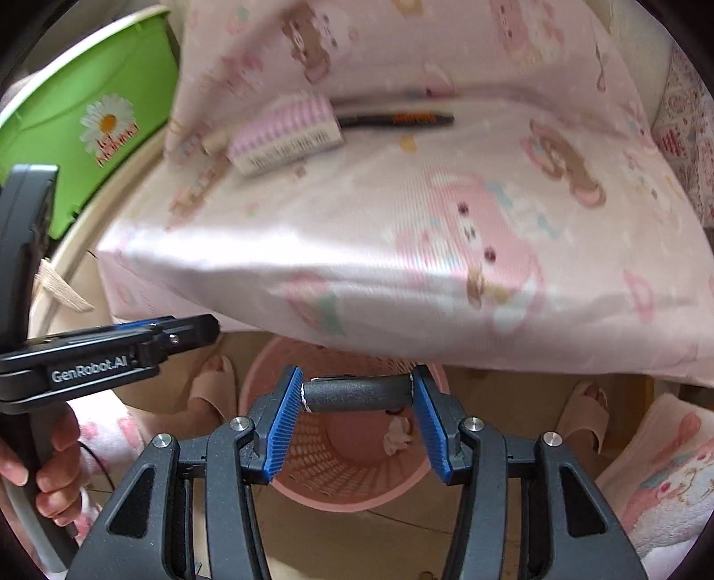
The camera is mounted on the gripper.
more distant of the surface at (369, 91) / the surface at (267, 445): The surface at (369, 91).
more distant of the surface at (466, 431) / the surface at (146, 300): The surface at (146, 300).
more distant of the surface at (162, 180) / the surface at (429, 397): The surface at (162, 180).
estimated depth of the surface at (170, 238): 15 centimetres.
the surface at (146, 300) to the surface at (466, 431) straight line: 29 centimetres.
